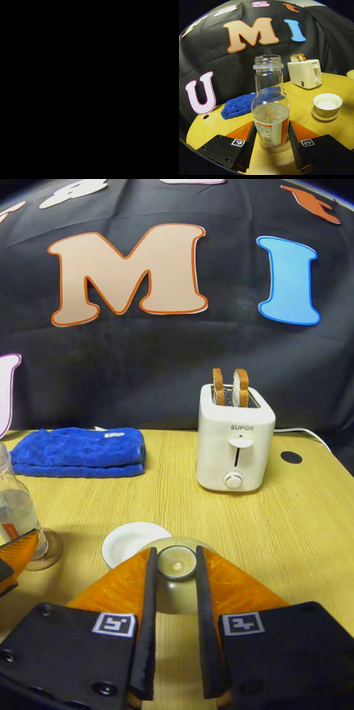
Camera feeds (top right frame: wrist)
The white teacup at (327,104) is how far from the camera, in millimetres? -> ~160 millimetres.
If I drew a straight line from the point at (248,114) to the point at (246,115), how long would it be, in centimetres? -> ~1.0 centimetres.
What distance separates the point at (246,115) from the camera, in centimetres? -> ~28.0 centimetres.
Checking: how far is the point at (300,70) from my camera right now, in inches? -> ~13.6 inches.
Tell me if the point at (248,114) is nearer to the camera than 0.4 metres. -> Yes.
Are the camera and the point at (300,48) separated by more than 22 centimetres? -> Yes.
